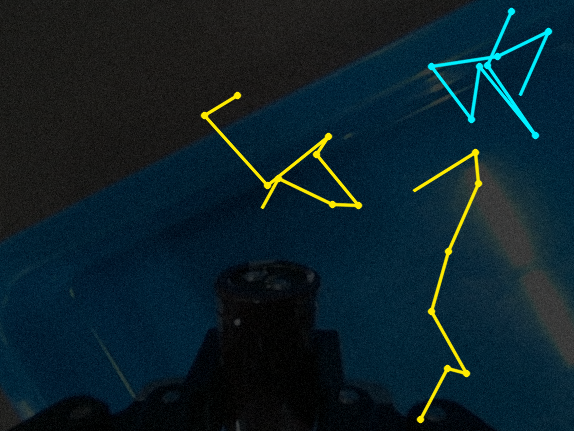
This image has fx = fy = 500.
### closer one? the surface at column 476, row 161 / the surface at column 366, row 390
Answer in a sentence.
The surface at column 366, row 390 is nearer.

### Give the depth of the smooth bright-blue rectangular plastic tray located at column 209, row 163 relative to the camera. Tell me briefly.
Maybe 15.4 cm.

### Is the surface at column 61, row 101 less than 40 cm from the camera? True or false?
True

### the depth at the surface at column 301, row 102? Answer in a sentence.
I'd say 14.5 cm.

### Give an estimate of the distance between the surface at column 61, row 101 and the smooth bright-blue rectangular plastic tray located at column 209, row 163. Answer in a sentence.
I'd say 7.6 cm.

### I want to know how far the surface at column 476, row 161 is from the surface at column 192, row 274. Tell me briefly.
Roughly 11.5 cm in a straight line.

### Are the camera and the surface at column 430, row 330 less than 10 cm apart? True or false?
False

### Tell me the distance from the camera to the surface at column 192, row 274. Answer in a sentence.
The camera is 19.9 cm from the surface at column 192, row 274.

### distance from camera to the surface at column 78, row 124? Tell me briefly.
19.0 cm from the camera.

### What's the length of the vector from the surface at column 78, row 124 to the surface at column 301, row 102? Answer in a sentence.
My estimate is 9.5 cm.

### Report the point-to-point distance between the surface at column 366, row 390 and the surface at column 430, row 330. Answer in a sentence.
My estimate is 7.7 cm.

